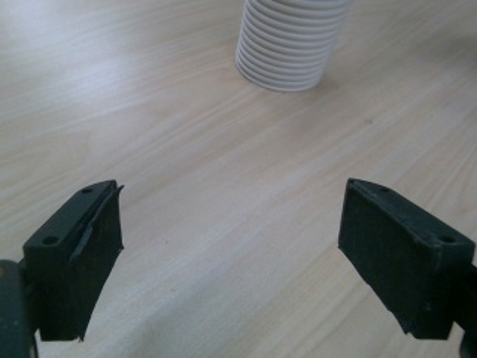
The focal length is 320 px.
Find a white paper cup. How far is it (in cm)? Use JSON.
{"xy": [291, 29], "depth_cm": 21.4}
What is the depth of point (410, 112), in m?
0.249
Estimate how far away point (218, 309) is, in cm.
14.8
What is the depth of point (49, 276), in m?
0.066
